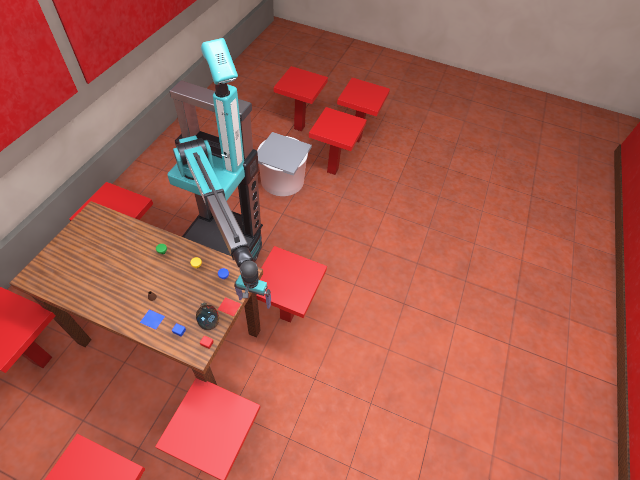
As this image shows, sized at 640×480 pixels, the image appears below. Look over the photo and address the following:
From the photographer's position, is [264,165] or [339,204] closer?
[264,165]

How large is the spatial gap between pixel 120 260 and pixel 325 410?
4.827ft

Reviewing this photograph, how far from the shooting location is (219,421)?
208.4 centimetres

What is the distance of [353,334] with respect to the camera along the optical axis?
9.632ft

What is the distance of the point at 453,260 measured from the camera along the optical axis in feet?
11.016

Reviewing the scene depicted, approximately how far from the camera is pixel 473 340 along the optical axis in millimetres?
2970

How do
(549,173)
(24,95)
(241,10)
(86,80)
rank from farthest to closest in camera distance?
1. (241,10)
2. (549,173)
3. (86,80)
4. (24,95)

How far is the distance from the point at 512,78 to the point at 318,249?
10.607 feet

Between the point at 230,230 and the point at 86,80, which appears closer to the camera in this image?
the point at 230,230

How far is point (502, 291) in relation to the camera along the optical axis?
322.0 cm

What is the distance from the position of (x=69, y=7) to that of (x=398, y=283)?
2.799 meters

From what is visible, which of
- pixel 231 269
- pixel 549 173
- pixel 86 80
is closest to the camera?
pixel 231 269

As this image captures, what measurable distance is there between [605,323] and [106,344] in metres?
3.453

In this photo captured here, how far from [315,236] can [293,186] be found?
48.0 centimetres

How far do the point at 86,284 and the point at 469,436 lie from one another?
232.2cm

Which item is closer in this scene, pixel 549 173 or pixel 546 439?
pixel 546 439

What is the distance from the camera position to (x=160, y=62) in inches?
145.59

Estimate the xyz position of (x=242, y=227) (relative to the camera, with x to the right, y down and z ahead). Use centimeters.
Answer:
(-55.1, -8.9, 306.9)

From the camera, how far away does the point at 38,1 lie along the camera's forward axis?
2466 millimetres

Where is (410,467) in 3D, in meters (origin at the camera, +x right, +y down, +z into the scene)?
(0.519, 1.304, 2.476)

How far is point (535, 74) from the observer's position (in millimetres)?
4703

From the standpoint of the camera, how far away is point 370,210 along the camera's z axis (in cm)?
360.2

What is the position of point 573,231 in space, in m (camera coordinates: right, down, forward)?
(2.124, -0.071, 3.618)
